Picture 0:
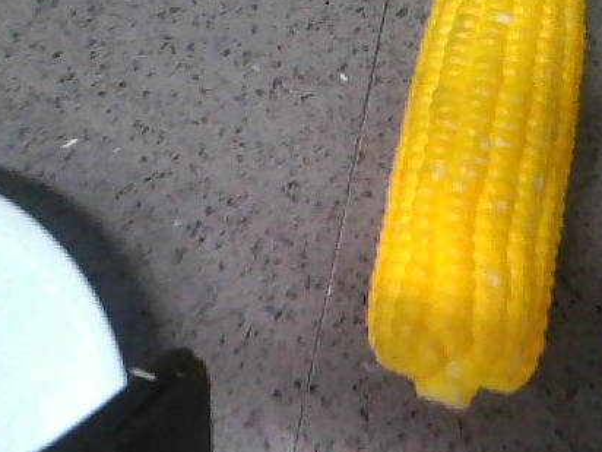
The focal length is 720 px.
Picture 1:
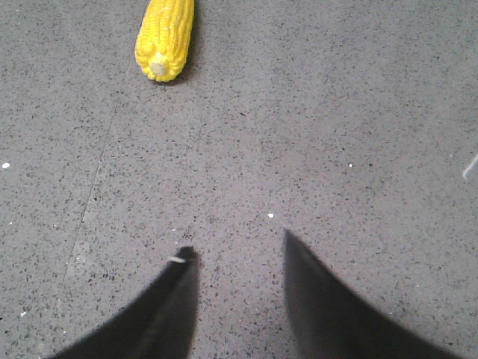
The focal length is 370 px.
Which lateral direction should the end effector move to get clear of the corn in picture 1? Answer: right
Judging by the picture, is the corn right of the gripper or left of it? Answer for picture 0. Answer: right
